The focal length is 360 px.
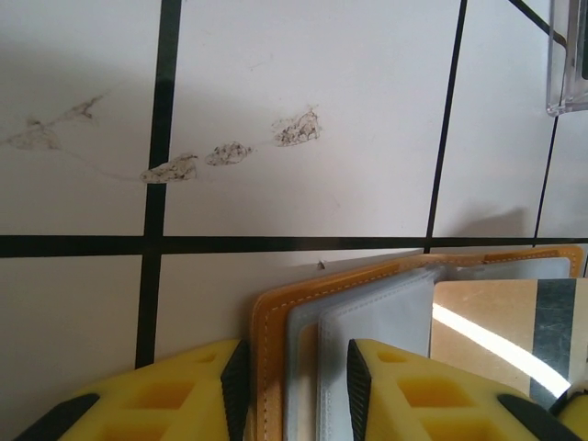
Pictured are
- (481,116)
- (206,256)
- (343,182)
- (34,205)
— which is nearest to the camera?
(34,205)

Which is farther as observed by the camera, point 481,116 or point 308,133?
point 481,116

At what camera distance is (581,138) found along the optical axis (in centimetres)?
21.3

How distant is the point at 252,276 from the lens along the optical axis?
0.302 ft

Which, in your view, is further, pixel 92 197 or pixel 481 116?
pixel 481 116

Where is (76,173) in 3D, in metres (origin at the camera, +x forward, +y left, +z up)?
(0.066, 0.040, 0.009)

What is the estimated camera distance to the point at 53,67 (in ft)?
0.202

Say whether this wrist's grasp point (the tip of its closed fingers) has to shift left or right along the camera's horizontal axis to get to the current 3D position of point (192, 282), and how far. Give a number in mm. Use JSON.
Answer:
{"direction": "left", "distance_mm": 24}

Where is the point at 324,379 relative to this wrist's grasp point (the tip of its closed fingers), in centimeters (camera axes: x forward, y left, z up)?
(0.2, -0.7, -0.8)

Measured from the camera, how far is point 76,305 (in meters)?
0.069

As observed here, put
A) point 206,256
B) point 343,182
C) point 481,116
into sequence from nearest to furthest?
point 206,256 → point 343,182 → point 481,116

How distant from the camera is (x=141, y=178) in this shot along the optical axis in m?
0.073

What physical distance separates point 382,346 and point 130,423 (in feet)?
0.176

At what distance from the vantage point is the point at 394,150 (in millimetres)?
117

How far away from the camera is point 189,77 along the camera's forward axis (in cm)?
7.6

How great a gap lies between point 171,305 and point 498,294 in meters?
0.110

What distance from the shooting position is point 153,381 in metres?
0.069

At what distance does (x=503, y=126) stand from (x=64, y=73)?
6.40 inches

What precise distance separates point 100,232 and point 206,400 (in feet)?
0.122

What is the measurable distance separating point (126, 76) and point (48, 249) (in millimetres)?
35

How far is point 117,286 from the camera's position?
0.240ft

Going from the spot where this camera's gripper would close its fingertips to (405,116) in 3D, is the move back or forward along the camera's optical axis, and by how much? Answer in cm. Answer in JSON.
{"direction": "forward", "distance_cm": 2.4}

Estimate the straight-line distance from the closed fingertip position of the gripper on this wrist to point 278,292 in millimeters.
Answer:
17

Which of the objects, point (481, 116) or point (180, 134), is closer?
point (180, 134)

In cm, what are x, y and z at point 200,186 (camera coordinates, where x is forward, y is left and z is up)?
(8.1, 2.0, 0.8)

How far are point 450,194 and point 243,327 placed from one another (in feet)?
0.312

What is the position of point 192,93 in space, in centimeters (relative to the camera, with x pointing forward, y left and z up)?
(7.6, 2.1, 2.7)
